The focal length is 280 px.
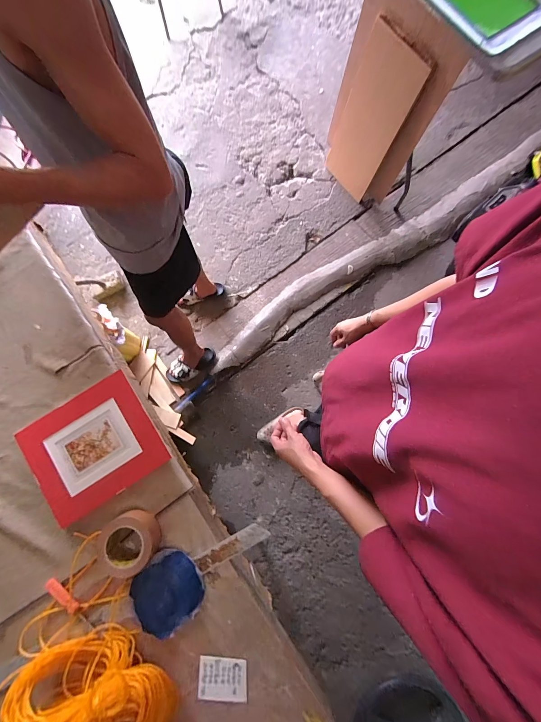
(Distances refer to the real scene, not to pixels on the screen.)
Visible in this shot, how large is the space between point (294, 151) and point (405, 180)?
0.680m

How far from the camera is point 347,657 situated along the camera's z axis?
4.132 ft

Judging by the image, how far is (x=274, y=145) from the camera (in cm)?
171.6

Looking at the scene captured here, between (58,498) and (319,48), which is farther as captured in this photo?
(319,48)

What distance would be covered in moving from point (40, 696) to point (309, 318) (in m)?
1.483

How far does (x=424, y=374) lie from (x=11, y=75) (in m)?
0.668

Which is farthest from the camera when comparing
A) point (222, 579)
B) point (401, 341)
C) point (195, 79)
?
point (195, 79)

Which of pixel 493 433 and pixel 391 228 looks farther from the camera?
pixel 391 228

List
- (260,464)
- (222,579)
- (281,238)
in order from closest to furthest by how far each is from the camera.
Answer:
1. (222,579)
2. (260,464)
3. (281,238)

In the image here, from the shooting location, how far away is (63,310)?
27.86 inches

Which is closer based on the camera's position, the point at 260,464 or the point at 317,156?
the point at 260,464

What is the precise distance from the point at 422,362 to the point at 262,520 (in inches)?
50.62

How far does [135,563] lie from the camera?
0.588m

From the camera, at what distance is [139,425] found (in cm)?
66.8

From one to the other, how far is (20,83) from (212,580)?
3.033 feet

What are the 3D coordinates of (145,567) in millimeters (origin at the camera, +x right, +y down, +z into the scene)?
(-264, 435, 597)

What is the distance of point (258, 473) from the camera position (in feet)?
4.573

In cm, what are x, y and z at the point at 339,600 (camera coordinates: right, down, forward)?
(31.8, 109.8, 130.0)

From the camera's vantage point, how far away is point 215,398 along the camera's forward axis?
143.4 centimetres

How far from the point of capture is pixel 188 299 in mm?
1479

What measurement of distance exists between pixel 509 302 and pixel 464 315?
2.04 inches

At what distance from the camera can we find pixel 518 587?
17.0 centimetres

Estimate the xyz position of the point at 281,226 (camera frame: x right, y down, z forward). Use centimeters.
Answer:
(6.0, -76.2, 161.0)
